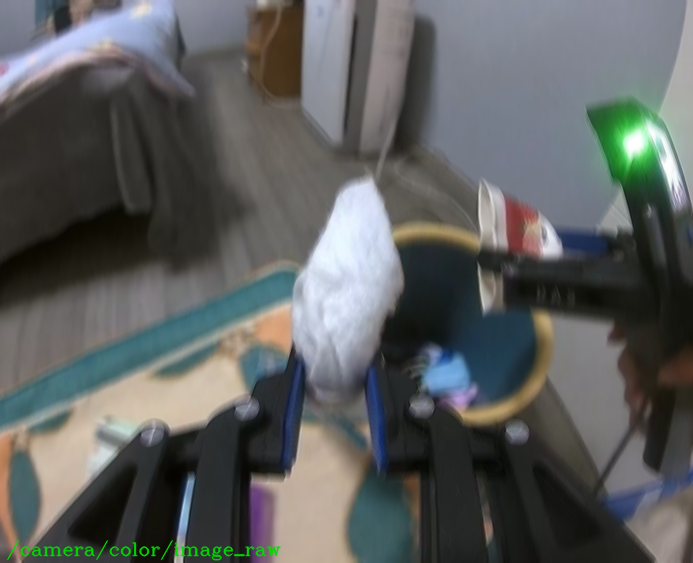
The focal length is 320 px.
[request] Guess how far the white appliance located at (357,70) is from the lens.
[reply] 775mm
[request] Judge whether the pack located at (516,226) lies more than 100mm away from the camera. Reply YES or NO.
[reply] YES
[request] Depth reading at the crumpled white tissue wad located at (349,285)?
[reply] 122mm
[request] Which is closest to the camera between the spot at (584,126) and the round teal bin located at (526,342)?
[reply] the round teal bin located at (526,342)
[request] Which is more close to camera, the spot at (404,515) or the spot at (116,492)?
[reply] the spot at (116,492)
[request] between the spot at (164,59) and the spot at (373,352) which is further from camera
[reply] the spot at (164,59)
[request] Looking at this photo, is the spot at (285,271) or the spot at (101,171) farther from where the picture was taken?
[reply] the spot at (101,171)
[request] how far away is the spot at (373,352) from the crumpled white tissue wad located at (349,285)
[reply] 27mm
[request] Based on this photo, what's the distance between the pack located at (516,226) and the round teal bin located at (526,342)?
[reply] 197mm
